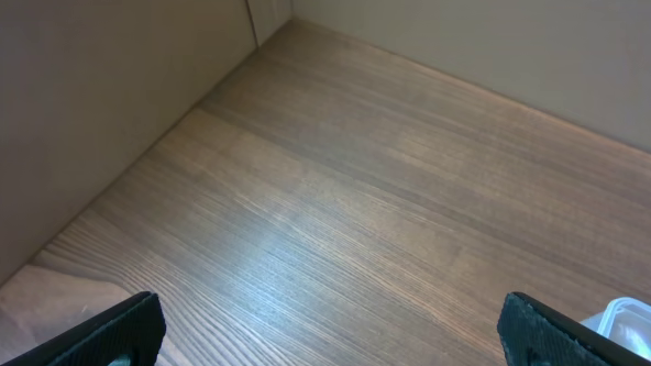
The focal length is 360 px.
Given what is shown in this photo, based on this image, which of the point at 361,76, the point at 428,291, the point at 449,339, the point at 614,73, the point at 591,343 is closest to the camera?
the point at 591,343

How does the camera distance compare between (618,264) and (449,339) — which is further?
(618,264)

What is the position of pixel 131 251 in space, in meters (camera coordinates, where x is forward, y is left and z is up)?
(0.474, 0.255, -0.090)

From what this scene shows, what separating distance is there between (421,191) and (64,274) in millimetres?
482

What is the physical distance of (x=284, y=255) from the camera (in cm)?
45.9

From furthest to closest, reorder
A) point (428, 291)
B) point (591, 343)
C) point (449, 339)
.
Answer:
point (428, 291), point (449, 339), point (591, 343)

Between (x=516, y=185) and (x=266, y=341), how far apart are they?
0.39 meters

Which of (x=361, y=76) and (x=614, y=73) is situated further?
(x=361, y=76)

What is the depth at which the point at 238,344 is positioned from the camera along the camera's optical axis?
407 mm

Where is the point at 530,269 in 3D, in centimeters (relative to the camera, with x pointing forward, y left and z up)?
(43.1, -25.3, -10.7)

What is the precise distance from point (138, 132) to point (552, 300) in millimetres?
595

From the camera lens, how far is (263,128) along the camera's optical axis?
0.57 meters

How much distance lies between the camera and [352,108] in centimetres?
58.1

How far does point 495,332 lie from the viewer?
397mm

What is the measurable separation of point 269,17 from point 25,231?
1.649 ft

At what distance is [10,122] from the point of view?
38.4 centimetres

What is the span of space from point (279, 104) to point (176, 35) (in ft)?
0.59

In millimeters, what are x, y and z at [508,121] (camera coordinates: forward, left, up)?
(551, -288, 97)

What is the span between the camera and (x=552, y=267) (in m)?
0.43

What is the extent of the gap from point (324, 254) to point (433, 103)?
1.010 ft

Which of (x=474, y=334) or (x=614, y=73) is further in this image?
(x=614, y=73)

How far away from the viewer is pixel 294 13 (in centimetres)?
71.4

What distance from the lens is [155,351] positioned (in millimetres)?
94
